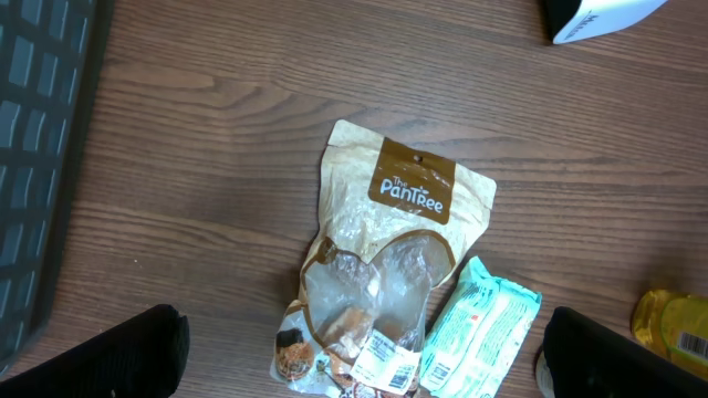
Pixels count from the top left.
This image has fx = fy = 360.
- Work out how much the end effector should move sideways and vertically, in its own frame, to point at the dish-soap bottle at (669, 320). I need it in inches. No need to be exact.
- Aligning the claw with the dish-soap bottle at (669, 320) in the gripper's own frame takes 11 inches right and 6 inches down.
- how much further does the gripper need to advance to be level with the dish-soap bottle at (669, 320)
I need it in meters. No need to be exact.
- I'd say 0.16 meters.
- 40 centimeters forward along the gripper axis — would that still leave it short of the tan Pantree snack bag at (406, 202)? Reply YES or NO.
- NO
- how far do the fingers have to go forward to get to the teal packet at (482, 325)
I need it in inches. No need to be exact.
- Roughly 6 inches.
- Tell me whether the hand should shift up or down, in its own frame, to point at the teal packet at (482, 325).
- To aim directly at the teal packet at (482, 325), the end effector must shift, in its own frame, down.
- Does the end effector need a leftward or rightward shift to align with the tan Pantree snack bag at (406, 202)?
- It's right for the tan Pantree snack bag at (406, 202).
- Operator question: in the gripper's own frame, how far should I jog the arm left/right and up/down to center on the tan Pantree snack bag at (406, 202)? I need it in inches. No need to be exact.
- The alignment correction needed for the tan Pantree snack bag at (406, 202) in the gripper frame is 2 inches right and 2 inches down.
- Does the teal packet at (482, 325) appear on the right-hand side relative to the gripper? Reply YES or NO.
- YES
